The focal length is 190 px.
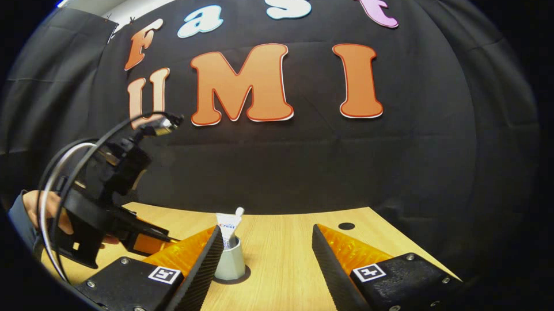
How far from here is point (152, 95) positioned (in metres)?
0.60

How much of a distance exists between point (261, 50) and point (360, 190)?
62.8 centimetres

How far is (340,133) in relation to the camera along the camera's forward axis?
1.767 ft

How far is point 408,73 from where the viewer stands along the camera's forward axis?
45.9cm

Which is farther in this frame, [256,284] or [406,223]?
[406,223]

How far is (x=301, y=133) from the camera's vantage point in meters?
0.55

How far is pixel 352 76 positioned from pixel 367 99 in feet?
0.32

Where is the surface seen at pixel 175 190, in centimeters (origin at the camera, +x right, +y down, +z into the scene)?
(-40.6, 16.5, 64.7)

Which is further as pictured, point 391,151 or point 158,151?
point 158,151

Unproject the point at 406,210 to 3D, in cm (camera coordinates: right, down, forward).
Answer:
(50.9, 24.7, 55.3)

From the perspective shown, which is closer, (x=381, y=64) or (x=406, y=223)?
(x=381, y=64)

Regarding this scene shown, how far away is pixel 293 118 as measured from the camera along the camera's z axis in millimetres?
548

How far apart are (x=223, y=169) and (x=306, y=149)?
0.948ft

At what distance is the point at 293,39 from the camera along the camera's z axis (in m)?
0.50

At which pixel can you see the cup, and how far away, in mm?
(230, 261), 273 mm

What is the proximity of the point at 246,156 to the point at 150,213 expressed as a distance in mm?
481

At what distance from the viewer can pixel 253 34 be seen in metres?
0.51

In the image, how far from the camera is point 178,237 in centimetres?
43.0
